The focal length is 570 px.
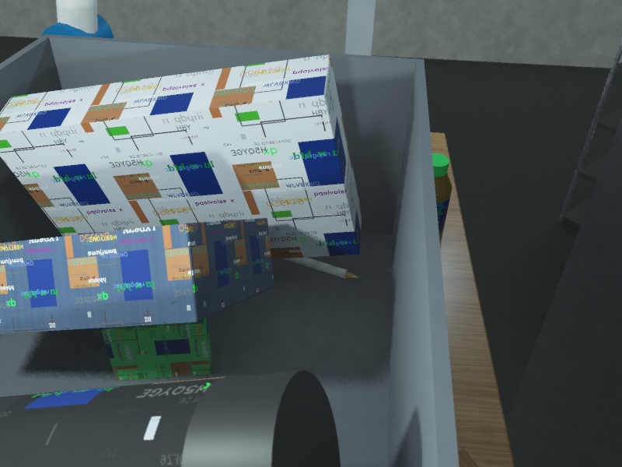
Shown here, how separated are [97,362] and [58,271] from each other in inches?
6.92

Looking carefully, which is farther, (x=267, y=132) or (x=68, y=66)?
(x=68, y=66)

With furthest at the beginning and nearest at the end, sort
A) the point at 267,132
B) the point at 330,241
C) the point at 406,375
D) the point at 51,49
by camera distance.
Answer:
the point at 51,49, the point at 330,241, the point at 267,132, the point at 406,375

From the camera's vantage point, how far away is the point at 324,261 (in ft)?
2.164

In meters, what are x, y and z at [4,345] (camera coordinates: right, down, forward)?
(-0.294, 0.107, 0.549)

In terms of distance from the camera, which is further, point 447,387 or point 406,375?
point 406,375

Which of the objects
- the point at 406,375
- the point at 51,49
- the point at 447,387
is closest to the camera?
the point at 447,387

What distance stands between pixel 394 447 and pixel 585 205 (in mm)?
1974

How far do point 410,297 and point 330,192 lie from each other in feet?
0.498

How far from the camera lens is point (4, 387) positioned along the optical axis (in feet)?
1.673

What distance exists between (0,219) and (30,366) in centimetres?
14.4

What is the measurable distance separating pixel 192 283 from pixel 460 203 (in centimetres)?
189.5

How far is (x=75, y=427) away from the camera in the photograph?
263 millimetres

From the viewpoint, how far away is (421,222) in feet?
1.229

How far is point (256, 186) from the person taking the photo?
51.6 cm

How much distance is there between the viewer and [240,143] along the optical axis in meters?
0.479

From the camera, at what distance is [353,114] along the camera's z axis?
61.3cm

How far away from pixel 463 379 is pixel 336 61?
334mm

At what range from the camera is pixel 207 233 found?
0.394 m

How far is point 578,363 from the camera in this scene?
99.0cm

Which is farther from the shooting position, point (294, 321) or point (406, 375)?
point (294, 321)

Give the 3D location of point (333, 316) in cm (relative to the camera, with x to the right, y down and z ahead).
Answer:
(2.4, 8.5, 59.0)

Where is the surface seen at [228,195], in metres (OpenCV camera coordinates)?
(-0.076, -0.035, 0.528)
